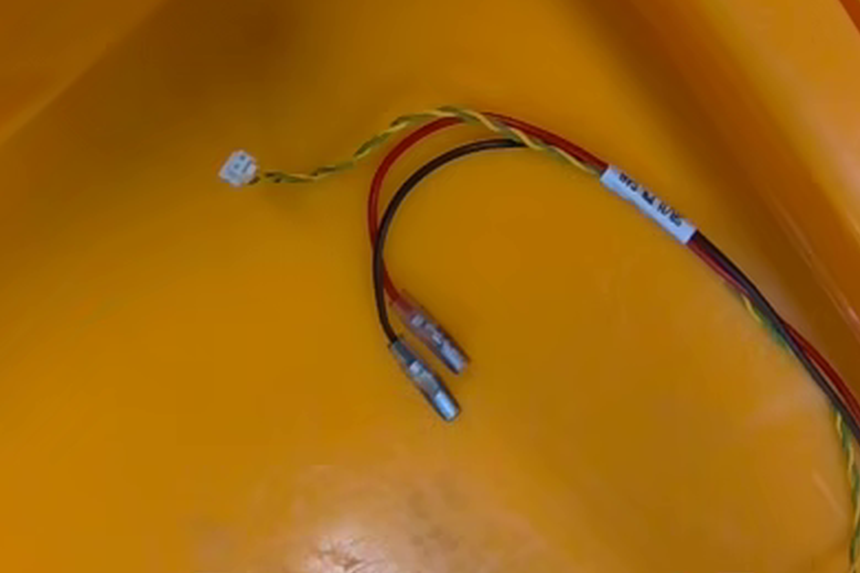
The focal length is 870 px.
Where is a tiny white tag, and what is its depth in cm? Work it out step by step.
Position in the image: (614, 179)
Opposite edges: (604, 171), (691, 236)
Span in pixels = √((691 - 604)² + (236 - 171)²) = 109 px
Real span ≈ 2.3 cm
Distance from the camera = focal length × real span / span in pixels = 870 × 2.3 / 109 = 18.4 cm
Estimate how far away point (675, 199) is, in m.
0.19
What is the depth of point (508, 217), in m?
0.19
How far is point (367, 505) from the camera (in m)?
0.21
